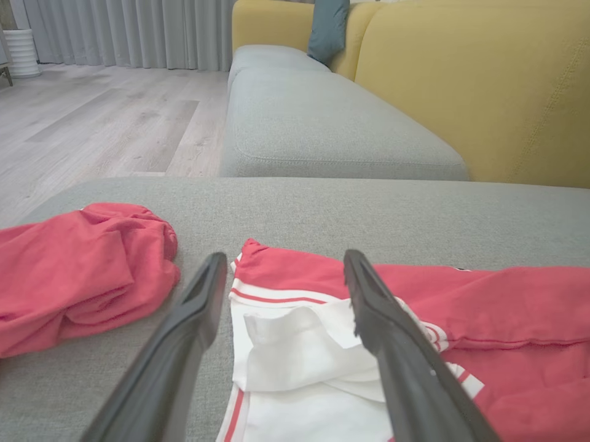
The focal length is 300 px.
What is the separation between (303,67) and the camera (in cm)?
155.5

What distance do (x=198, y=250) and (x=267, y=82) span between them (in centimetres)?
98.2

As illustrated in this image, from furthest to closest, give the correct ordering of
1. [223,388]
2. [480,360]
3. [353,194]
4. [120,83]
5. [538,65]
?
[120,83] → [538,65] → [353,194] → [480,360] → [223,388]

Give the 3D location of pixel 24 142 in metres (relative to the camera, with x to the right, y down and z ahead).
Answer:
(-1.304, -0.385, 1.370)

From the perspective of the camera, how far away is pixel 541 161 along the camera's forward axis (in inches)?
25.05

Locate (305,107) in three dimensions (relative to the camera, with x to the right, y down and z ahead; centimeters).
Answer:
(2.9, -31.1, 83.2)

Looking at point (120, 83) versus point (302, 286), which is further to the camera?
point (120, 83)

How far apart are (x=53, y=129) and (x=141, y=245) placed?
5.978 feet

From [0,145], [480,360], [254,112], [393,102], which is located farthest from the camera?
[0,145]

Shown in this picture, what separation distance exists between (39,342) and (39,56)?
4.268m

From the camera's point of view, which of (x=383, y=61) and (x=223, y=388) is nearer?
(x=223, y=388)

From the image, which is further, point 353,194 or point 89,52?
point 89,52

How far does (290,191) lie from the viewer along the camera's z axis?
410 millimetres

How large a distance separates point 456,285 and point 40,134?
194.8 cm

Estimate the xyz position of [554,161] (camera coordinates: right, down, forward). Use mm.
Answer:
(547, -125, 635)

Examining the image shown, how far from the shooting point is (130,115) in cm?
183.9

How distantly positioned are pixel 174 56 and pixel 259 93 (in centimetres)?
296.6

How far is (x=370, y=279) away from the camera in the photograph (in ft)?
0.287

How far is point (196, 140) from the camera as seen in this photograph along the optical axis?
61.96 inches

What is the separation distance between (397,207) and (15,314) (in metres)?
0.381

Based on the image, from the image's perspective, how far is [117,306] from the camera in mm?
193

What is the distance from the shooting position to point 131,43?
3124 mm

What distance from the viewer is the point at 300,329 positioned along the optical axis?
0.617 feet
